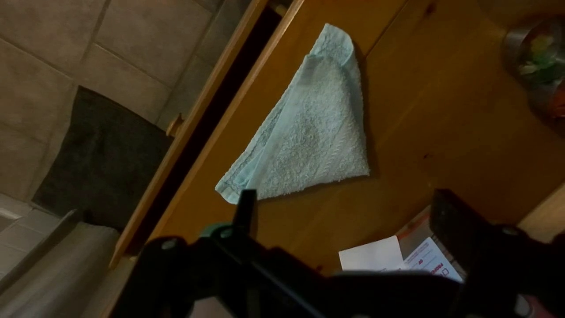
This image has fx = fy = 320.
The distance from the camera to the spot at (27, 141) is 1.4 m.
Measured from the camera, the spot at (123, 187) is 1.4 m away.
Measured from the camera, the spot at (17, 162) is 1.4 m away.
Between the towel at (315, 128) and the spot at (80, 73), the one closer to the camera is the towel at (315, 128).
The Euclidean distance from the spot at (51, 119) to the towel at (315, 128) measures 1.4 m.
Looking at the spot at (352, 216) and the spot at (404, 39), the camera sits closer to the spot at (404, 39).
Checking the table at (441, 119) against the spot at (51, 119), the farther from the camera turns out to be the spot at (51, 119).
